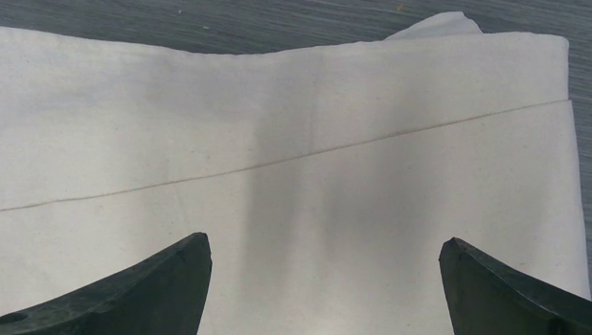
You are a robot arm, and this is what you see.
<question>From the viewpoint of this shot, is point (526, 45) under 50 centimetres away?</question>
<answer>yes</answer>
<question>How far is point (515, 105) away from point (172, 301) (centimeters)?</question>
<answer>17.8 centimetres</answer>
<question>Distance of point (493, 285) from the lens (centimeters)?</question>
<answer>9.5 centimetres</answer>
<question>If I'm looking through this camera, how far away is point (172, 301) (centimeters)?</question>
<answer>11.5 centimetres</answer>
